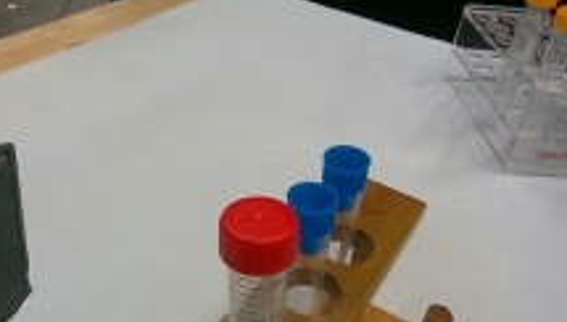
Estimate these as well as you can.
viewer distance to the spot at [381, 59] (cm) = 58.3
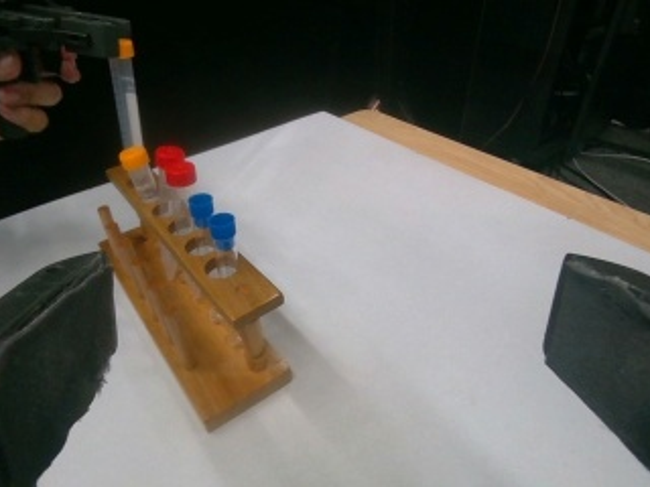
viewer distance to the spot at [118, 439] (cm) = 27.7
